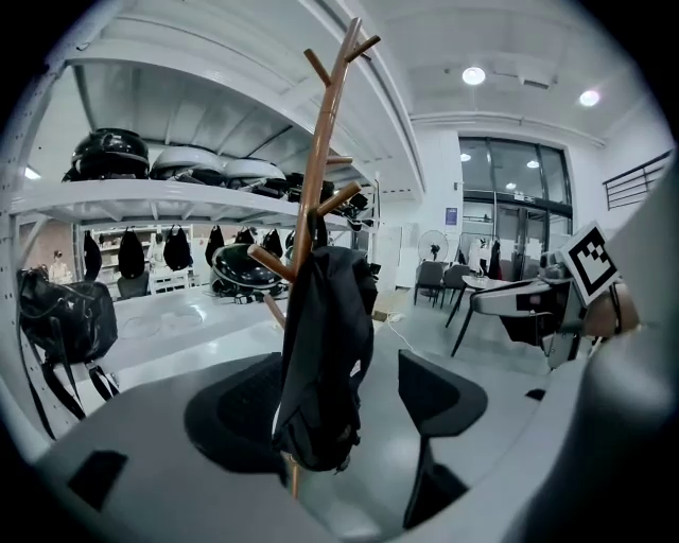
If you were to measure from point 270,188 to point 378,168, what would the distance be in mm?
3148

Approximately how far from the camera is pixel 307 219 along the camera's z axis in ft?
0.81

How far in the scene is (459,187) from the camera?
347.9cm

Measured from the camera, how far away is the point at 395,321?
7.217 ft

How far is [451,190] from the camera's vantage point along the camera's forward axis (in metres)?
3.60

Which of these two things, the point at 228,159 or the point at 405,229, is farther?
the point at 405,229

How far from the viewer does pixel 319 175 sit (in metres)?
0.25

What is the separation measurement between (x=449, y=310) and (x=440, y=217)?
8.878 feet

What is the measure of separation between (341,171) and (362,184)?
12.53 inches

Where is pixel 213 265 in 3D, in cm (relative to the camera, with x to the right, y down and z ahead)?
(-62.6, -3.2, 68.0)

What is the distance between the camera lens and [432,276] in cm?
267.5

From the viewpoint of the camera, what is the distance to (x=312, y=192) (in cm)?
24.4

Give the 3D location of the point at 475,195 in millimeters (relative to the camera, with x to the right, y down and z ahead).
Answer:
(3862, -2170, 3466)

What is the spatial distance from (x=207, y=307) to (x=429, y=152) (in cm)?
566.5

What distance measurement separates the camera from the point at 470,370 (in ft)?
3.54

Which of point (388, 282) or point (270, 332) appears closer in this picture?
point (270, 332)

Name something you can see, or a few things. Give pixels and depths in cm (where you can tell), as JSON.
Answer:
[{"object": "backpack", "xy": [324, 351]}, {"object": "rack", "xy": [315, 169], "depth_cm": 24.0}]

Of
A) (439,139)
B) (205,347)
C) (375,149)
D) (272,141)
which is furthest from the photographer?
(439,139)
